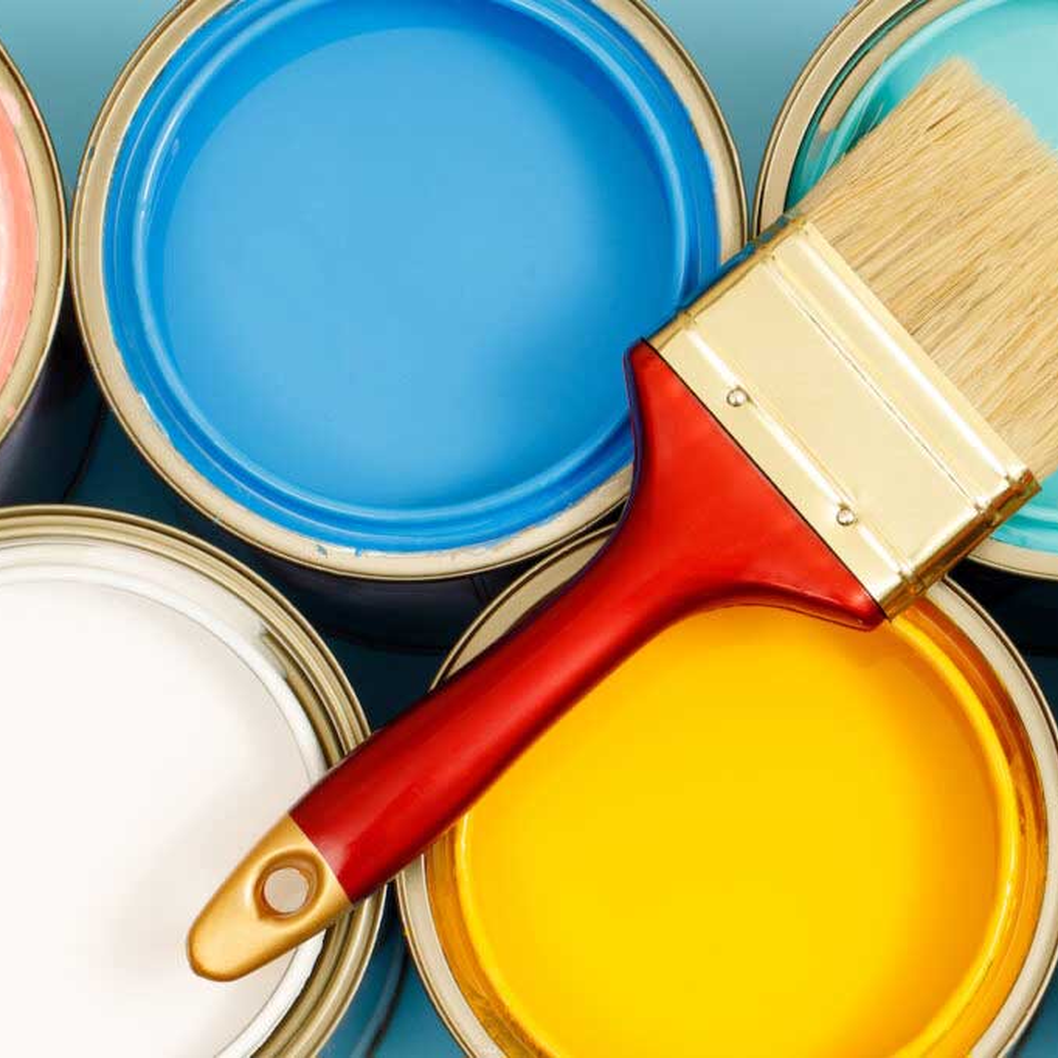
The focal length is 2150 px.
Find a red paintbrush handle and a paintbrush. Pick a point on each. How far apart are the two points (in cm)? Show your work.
Red paintbrush handle: pixel (539, 669), depth ≈ 34.8 cm
Paintbrush: pixel (785, 461), depth ≈ 35.6 cm
Gap across the image ≈ 5.3 cm
Depth gap = 35.6 - 34.8 = 0.8 cm
Distance = sqrt(gap across the image^2 + depth gap^2) = sqrt(5.3^2 + 0.8^2) = 5.4 cm
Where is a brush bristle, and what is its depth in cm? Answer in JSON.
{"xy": [1004, 267], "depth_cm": 36.4}
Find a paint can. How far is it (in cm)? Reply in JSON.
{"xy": [762, 846], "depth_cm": 39.0}
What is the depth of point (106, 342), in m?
0.378
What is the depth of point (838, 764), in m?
0.392
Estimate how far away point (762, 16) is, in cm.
45.4
